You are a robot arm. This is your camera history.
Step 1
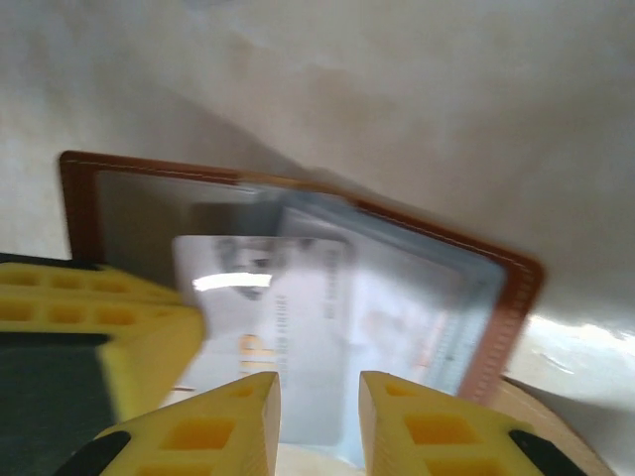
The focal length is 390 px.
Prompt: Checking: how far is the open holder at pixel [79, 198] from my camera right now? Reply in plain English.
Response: The open holder at pixel [79, 198] is at a depth of 130mm.

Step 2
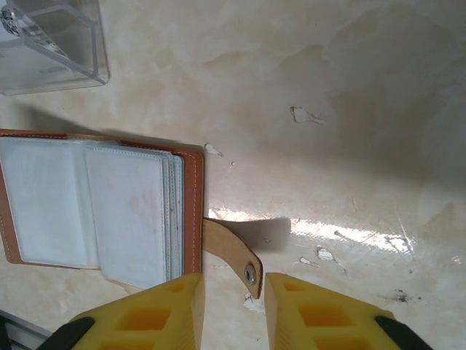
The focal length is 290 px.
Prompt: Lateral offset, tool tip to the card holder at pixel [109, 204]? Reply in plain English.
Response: The lateral offset of the card holder at pixel [109, 204] from the gripper fingertips is 79mm to the left.

